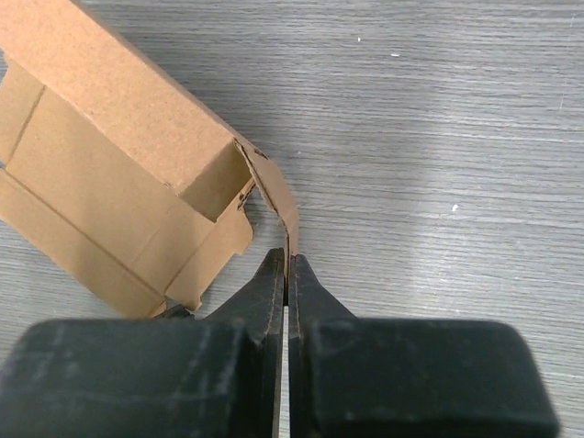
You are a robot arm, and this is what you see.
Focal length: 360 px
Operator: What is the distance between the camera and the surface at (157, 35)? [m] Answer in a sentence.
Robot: The distance between the lens and the surface at (157, 35) is 0.212m.
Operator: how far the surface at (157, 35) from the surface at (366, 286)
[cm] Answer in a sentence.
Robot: Measured in 3D, the distance from the surface at (157, 35) to the surface at (366, 286) is 19.3cm.
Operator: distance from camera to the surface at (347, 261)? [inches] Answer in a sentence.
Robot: The distance from the camera to the surface at (347, 261) is 8.3in.
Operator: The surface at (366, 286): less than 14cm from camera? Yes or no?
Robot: No
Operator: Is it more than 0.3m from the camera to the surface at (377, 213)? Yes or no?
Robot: No
